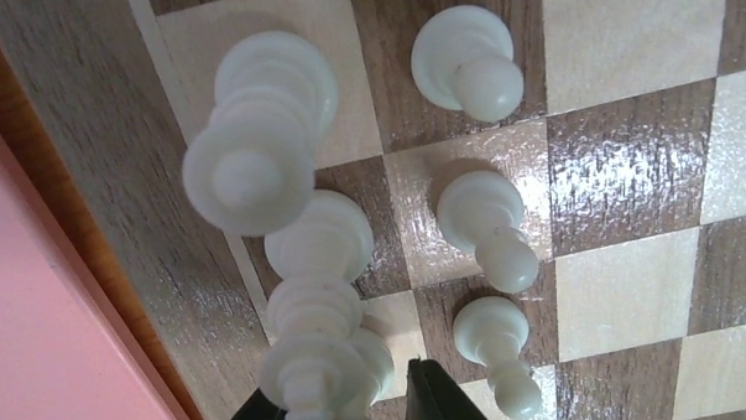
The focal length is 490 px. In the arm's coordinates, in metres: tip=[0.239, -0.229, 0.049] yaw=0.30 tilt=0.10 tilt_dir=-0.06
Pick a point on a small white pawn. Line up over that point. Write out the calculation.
Small white pawn: pixel (490, 328)
Spot straight below the gripper: (361, 389)
Error right in the image: about 0.027 m
Error up in the image: about 0.008 m
Image right, in the arm's axes = (cos(yaw), sin(yaw)) = (cos(0.30), sin(0.30)) = (0.955, 0.296)
Image up, in the arm's axes = (-sin(yaw), cos(yaw)) = (-0.296, 0.955)
Move = error right * image right + error up * image up = 0.027 * (0.955, 0.296) + 0.008 * (-0.296, 0.955) = (0.023, 0.016) m
Target = tip + move = (0.239, -0.229) + (0.023, 0.016) = (0.262, -0.213) m
Distance to move = sqrt(0.023^2 + 0.016^2) = 0.028 m
Lined up before the move (within 0.02 m)? 0.028 >= 0.02, so no
